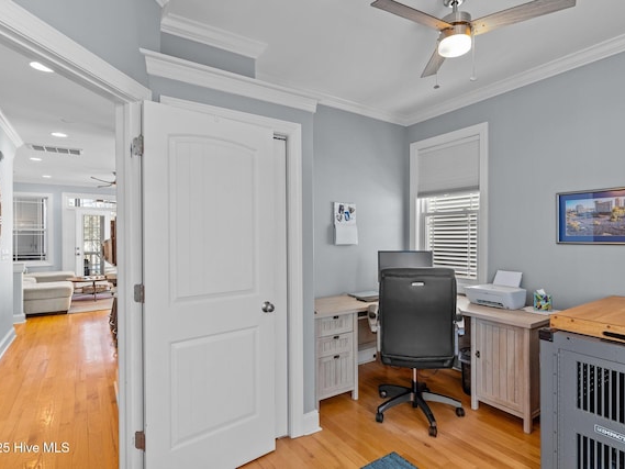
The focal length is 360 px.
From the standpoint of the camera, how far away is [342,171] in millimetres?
3720

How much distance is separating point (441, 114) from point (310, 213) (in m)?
2.16

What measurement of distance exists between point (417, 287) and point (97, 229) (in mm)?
9099

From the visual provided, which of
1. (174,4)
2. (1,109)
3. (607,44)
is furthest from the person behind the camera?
(1,109)

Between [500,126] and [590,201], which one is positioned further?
[500,126]

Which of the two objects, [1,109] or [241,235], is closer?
[241,235]

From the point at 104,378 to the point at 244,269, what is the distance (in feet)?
7.97

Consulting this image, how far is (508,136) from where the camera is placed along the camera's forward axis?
320 centimetres

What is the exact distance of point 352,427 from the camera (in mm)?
2601

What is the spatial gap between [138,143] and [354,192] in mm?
2357

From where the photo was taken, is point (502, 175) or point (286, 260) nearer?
point (286, 260)

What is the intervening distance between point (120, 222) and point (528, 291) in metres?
3.11

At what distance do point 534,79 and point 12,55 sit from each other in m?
4.08

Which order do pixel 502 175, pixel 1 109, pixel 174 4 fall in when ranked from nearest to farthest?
pixel 174 4 → pixel 502 175 → pixel 1 109

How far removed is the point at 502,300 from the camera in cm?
286

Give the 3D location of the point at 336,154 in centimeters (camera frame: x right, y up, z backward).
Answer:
(25, 82, -368)

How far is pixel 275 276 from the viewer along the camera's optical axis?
2350mm

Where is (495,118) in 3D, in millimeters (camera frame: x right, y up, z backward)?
(1696, 1076, -3291)

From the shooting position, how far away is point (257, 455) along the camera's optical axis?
7.26 ft

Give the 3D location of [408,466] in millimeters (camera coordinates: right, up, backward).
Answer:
(567, -1373, -2122)

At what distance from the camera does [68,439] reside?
2.47 m

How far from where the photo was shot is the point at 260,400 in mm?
2244

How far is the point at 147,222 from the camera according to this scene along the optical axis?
1.83 m
